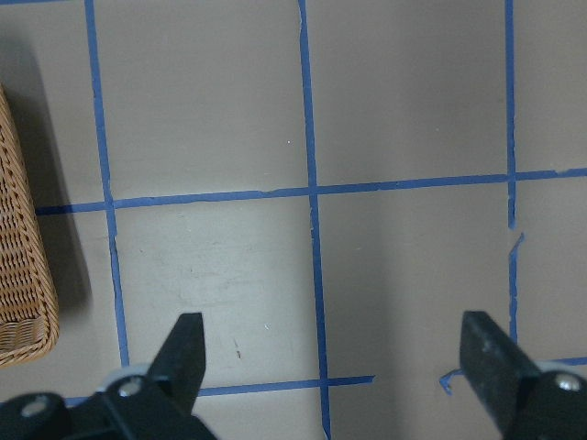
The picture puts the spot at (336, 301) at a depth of 51.9 cm.
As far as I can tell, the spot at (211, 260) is 50.8 cm from the camera.
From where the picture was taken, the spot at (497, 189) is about 51.2 cm away.
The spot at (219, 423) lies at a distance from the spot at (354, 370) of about 17.8 cm.
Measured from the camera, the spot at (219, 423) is 52.9 cm away.
